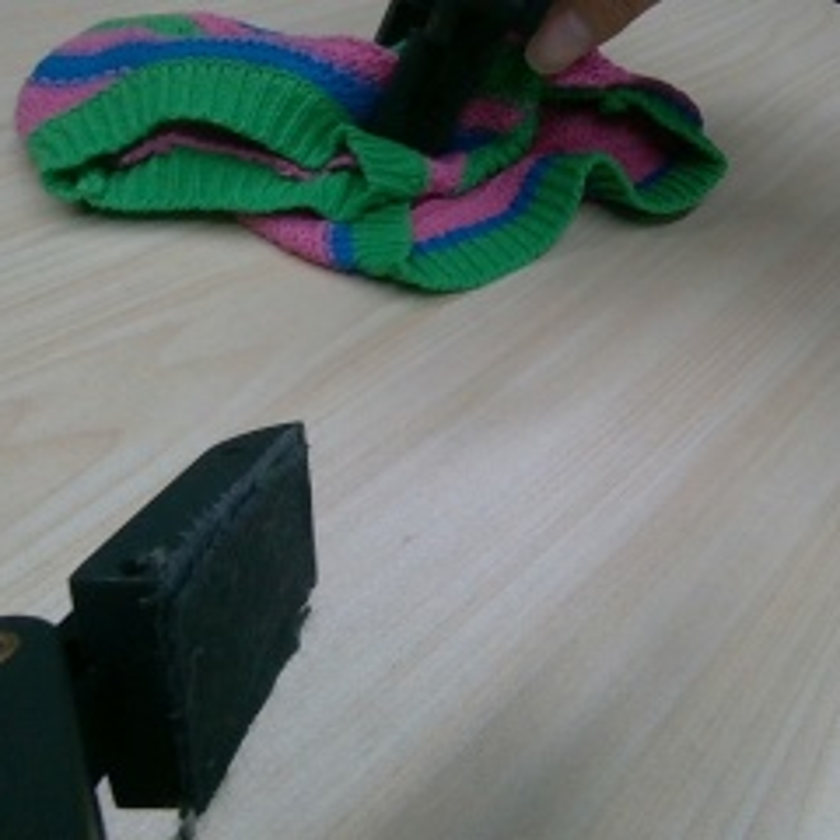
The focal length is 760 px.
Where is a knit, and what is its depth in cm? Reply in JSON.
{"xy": [190, 113], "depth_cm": 21.9}
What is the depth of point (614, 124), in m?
0.275
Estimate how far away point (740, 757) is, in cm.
14.9
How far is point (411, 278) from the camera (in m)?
0.219
